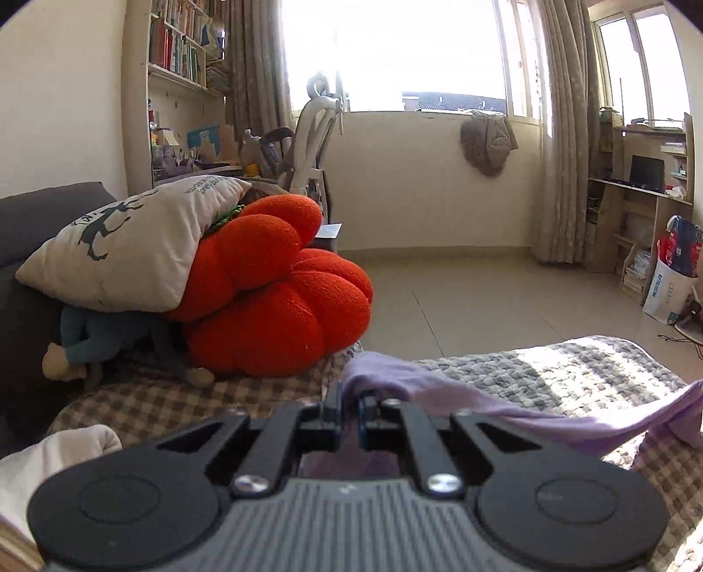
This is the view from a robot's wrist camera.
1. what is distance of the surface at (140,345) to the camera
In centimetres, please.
57.9 cm
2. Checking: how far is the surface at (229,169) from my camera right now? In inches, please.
43.7 in
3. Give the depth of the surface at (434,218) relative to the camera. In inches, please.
86.8 in
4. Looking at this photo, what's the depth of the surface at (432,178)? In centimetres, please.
208.9 cm
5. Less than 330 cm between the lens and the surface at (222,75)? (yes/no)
Yes
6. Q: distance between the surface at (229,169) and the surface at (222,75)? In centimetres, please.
103.5 cm
